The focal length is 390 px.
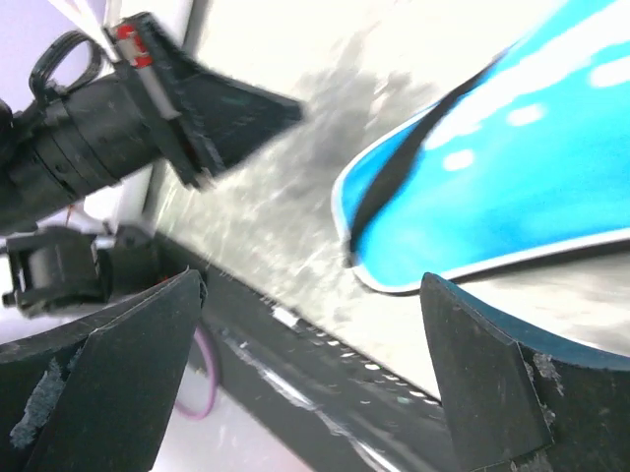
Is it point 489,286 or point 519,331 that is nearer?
point 519,331

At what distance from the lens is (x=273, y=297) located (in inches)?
14.22

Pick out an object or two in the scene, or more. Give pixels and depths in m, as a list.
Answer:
- cover [512,177]: 0.195 m

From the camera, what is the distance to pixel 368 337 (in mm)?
298

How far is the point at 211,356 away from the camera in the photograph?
0.411 metres

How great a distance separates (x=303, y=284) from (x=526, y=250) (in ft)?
0.619

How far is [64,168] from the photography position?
0.717ft

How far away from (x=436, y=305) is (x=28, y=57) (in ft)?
2.240

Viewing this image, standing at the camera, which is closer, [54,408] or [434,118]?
[54,408]

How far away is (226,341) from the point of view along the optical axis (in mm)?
399

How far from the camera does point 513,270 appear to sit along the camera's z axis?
23.3 centimetres

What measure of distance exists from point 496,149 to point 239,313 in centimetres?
28.5

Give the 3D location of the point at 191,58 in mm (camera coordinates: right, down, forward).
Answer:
(-79, -106, 232)

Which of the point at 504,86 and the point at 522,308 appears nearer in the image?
the point at 504,86

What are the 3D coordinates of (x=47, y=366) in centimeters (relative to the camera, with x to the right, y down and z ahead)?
(-4.9, 2.4, 6.9)

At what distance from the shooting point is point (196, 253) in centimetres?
43.7

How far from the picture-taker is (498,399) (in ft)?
0.273

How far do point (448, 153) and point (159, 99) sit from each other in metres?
0.164
